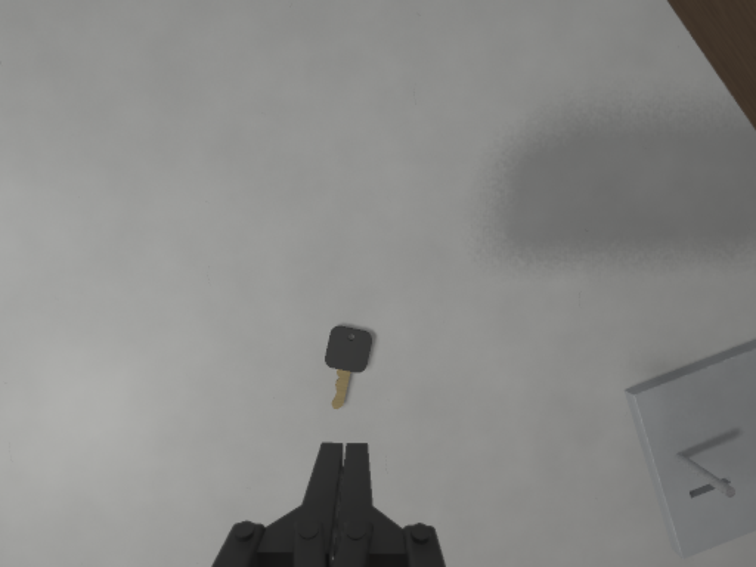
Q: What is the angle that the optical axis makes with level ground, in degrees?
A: 82
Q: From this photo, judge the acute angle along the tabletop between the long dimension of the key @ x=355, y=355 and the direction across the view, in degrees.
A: 77
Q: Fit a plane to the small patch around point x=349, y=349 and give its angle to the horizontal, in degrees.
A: 0
